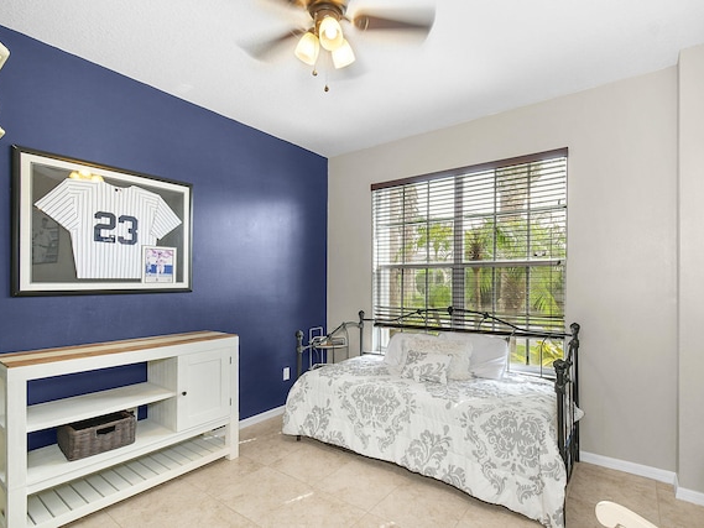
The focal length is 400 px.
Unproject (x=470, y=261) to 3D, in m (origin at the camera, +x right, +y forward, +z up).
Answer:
(1.04, 3.47, 0.02)

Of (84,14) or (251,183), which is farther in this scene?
(251,183)

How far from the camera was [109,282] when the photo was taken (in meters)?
2.69

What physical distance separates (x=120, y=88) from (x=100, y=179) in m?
0.66

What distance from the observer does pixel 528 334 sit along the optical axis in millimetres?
3095

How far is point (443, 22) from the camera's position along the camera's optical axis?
7.08 feet

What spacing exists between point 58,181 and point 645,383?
398cm

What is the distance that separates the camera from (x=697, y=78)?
7.74 feet

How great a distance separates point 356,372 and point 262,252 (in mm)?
1433

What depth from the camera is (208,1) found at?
202cm

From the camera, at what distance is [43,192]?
2398 mm

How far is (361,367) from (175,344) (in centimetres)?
143

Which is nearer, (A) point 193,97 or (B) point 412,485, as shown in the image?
(B) point 412,485

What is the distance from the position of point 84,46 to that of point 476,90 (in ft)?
8.46

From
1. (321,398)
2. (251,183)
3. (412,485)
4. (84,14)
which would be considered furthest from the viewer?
(251,183)

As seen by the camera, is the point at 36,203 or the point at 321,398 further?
the point at 321,398

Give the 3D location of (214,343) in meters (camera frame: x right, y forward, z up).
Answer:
(-0.97, 2.85, -0.56)

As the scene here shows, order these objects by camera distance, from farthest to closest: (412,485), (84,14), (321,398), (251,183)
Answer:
(251,183) → (321,398) → (412,485) → (84,14)

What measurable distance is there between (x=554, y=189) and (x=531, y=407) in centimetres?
169

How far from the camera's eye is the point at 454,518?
2182mm

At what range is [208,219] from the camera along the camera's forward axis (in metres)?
3.30

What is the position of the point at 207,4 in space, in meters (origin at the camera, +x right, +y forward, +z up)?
(-0.73, 2.04, 1.32)

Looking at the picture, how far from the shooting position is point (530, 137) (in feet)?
10.3
